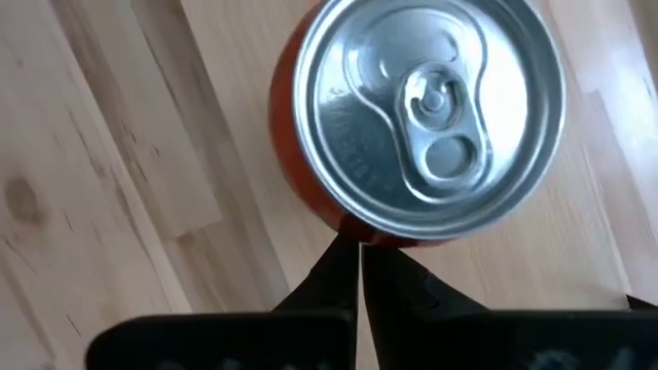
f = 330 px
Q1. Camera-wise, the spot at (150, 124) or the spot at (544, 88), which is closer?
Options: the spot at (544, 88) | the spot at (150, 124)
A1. the spot at (544, 88)

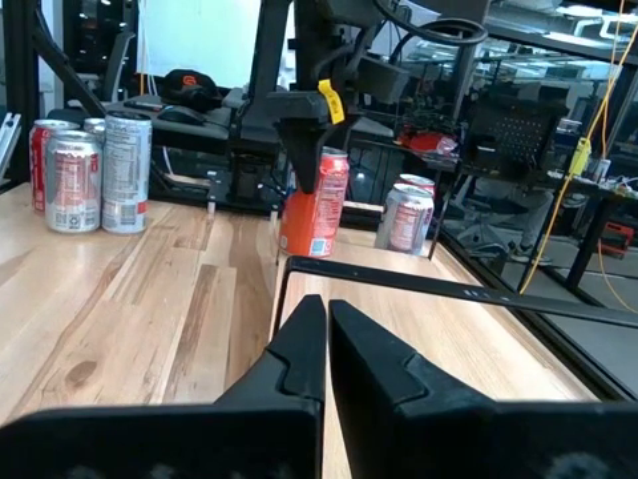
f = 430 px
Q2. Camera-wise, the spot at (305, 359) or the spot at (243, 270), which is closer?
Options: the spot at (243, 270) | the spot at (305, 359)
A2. the spot at (305, 359)

